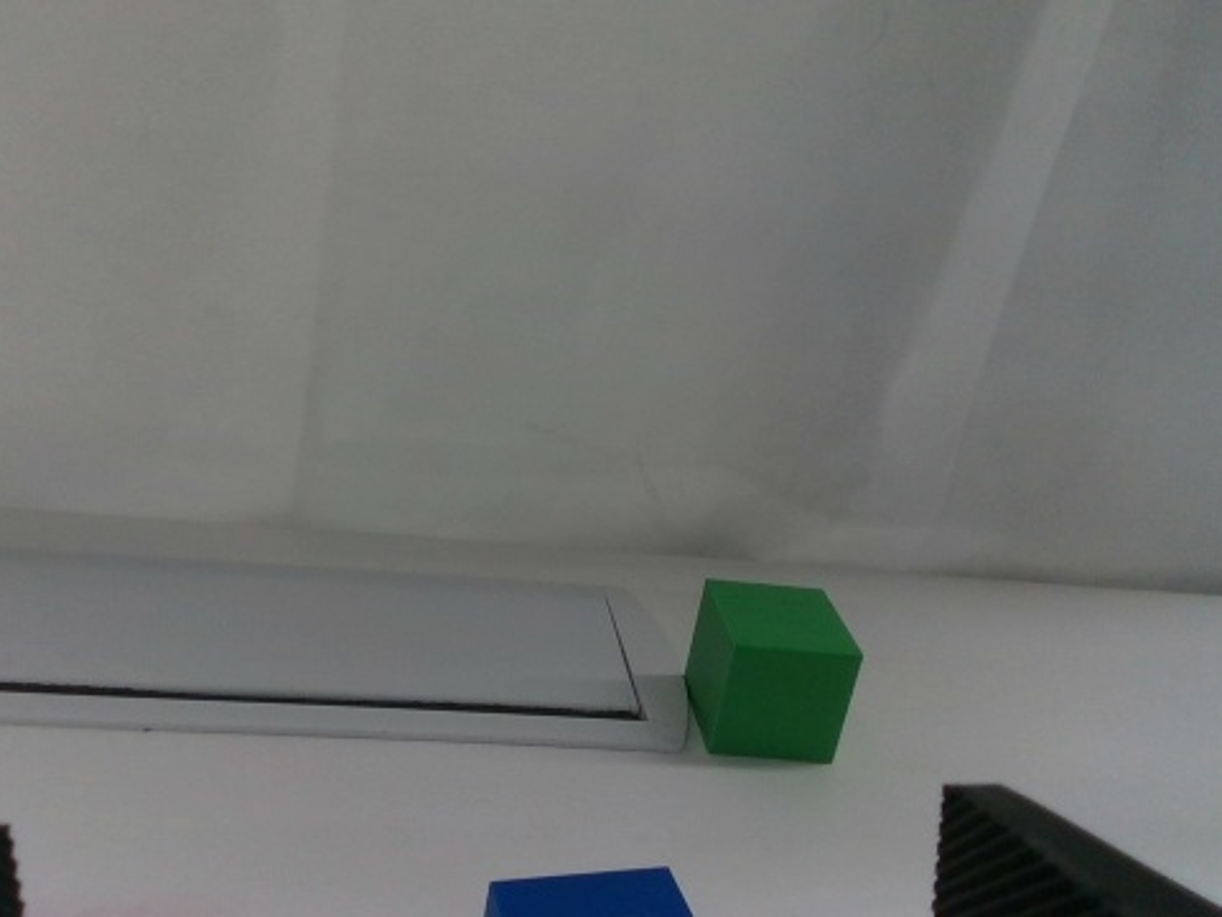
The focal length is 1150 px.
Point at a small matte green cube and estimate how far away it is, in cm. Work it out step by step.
Position in the image: (772, 671)
Endpoints: (765, 755), (781, 588)
Apparent size = √((781 - 765)² + (755 - 588)²) = 168 px
Real size ≈ 6.5 cm
Depth = focal length · real size / apparent size = 1150 · 6.5 / 168 = 44.5 cm
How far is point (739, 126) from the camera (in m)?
0.51
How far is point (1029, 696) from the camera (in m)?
0.50
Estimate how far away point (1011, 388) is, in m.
0.58
